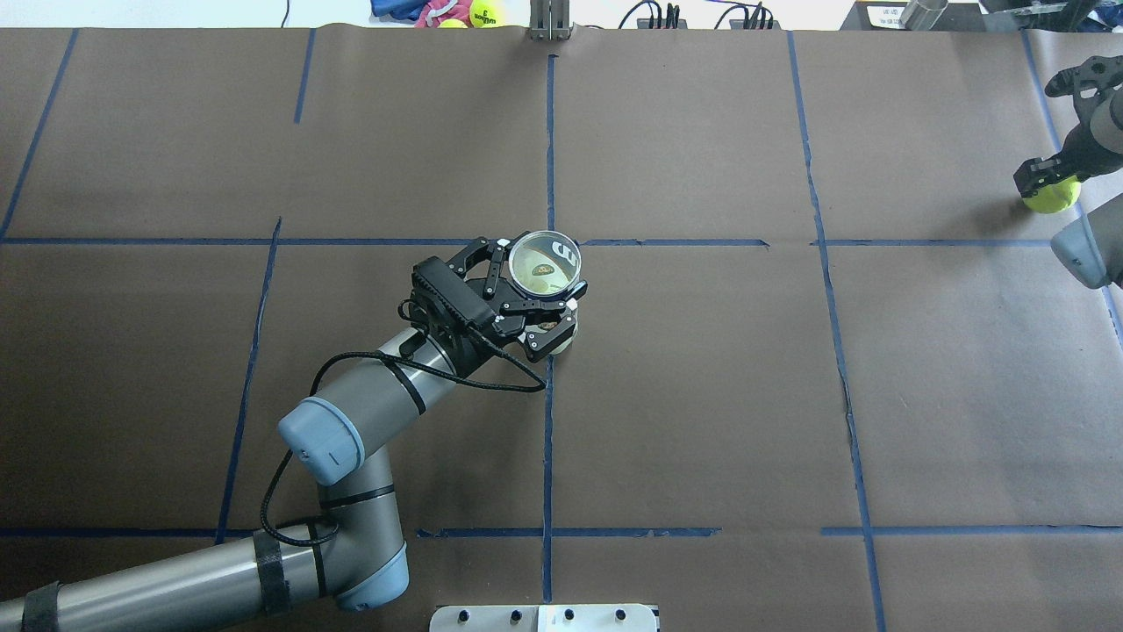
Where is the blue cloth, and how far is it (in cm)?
(411, 9), 116.7 cm
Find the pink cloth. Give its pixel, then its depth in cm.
(461, 11), 114.8 cm
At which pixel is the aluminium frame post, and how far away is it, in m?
(549, 21), 0.994 m
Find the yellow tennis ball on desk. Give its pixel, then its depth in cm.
(483, 13), 112.3 cm
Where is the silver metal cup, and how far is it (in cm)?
(919, 15), 107.5 cm
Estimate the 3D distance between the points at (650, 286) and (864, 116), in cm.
46.5
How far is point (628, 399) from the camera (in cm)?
81.8
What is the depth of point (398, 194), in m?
0.926
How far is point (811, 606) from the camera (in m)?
0.732
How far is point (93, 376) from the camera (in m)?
0.820
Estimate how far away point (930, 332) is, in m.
0.854
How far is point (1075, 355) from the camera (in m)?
0.848
